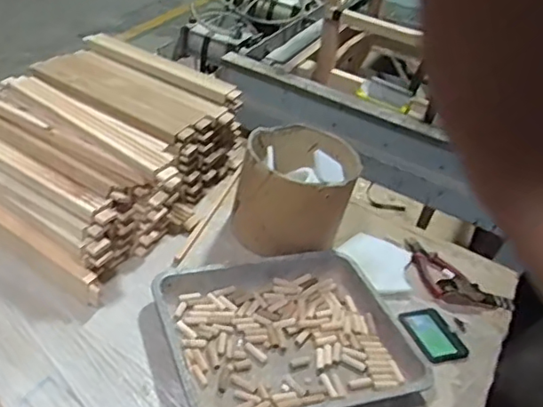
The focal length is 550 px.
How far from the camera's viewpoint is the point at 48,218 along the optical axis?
87.8 centimetres

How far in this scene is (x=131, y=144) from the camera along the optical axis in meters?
0.95

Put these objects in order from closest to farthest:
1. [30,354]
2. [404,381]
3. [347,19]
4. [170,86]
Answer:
1. [30,354]
2. [404,381]
3. [170,86]
4. [347,19]

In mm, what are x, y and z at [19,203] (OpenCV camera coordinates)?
(-436, 1, 893)

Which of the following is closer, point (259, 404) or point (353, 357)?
point (259, 404)

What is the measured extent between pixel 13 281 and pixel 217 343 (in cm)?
36.1

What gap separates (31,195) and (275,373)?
49.9 cm

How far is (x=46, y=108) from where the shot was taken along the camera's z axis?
1.00m

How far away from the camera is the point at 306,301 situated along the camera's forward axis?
3.297 feet

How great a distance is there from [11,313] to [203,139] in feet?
1.67

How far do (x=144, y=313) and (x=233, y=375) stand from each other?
185mm

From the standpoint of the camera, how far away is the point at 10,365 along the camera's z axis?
0.77m

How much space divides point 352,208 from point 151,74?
53.4 centimetres

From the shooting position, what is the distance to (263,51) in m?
1.87

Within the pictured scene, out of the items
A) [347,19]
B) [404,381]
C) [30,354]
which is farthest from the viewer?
[347,19]

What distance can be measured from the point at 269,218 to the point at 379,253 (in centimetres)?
25.9

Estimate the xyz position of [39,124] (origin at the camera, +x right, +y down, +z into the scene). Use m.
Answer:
(-0.439, -0.149, 0.976)

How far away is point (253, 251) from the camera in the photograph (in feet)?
3.56

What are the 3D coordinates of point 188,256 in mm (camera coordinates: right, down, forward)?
(-156, 98, 1018)

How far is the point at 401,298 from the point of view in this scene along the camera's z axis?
1.08 m

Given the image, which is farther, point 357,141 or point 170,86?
point 357,141

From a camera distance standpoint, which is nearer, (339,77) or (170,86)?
(170,86)

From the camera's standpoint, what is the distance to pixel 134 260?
1006 mm
